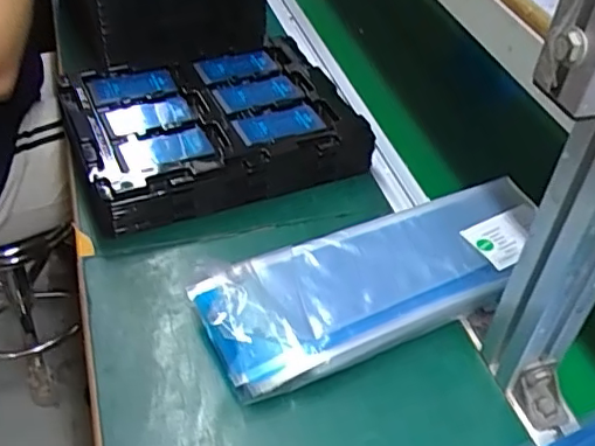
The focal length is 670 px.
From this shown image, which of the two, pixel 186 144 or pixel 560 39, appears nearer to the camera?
pixel 560 39

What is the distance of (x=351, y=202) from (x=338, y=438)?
0.856ft

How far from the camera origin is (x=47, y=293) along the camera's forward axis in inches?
51.46

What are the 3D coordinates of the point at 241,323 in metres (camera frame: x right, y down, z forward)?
(-0.040, 0.072, 0.480)

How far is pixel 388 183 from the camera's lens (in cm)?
71.4

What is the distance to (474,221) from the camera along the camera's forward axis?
1.989 ft

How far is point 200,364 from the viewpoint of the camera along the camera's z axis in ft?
1.690

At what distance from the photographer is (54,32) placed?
994 mm

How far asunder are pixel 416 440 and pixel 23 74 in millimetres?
810

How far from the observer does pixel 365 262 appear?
55.4 centimetres

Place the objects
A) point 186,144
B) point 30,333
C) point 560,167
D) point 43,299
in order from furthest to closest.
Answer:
point 43,299 → point 30,333 → point 186,144 → point 560,167

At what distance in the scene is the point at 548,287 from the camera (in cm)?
44.5

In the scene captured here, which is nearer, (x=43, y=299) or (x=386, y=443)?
(x=386, y=443)

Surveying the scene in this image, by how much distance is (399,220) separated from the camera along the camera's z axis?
60.3 cm

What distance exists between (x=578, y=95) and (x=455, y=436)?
265 millimetres

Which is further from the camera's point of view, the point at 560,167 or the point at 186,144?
the point at 186,144

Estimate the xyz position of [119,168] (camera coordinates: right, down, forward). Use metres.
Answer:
(-0.157, -0.048, 0.589)

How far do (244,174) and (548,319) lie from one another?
0.291 metres

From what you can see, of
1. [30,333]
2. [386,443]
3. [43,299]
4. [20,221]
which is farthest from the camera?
[43,299]

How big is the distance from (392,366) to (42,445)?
0.921 m

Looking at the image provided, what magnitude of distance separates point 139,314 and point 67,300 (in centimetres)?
86.4

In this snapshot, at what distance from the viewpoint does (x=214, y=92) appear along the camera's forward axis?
2.291 ft

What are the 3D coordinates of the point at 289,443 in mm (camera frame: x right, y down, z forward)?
(-6, 155, 475)
